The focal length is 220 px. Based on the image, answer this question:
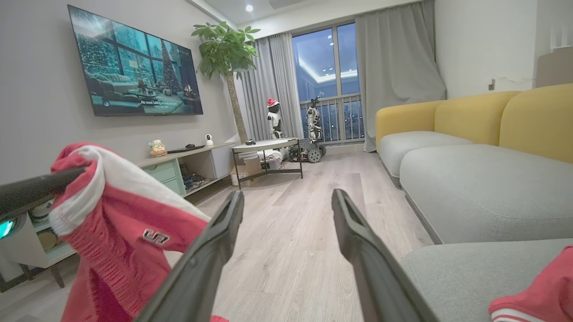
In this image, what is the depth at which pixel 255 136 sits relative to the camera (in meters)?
3.789

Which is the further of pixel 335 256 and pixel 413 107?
pixel 413 107

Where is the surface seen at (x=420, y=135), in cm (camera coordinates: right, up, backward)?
(123.7, 24.1, -204.8)

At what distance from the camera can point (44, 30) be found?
4.496 ft

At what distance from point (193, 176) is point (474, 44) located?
10.134 ft

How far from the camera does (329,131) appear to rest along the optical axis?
3.914 metres

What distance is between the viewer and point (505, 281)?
13.40 inches

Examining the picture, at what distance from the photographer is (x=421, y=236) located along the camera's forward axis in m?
1.114

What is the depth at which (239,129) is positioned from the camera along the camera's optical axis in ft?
9.970

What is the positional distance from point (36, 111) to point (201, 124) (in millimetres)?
1464

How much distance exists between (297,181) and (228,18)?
2.896 metres

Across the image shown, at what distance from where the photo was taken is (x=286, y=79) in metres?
3.726

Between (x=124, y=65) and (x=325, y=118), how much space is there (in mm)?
2914

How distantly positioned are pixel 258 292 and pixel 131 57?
2.118m

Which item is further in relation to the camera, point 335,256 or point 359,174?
point 359,174

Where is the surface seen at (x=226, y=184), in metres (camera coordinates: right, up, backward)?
(-0.716, -0.279, -2.673)

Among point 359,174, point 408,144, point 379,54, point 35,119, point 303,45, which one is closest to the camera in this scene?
point 35,119

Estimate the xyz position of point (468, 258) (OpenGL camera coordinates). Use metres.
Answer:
(0.347, -0.183, -0.417)

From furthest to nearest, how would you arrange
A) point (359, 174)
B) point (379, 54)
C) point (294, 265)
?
point (379, 54) → point (359, 174) → point (294, 265)

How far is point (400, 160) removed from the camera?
1690 mm

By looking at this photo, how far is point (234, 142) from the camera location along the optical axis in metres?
2.694

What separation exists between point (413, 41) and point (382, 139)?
165.5 cm

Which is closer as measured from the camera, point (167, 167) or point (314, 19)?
point (167, 167)
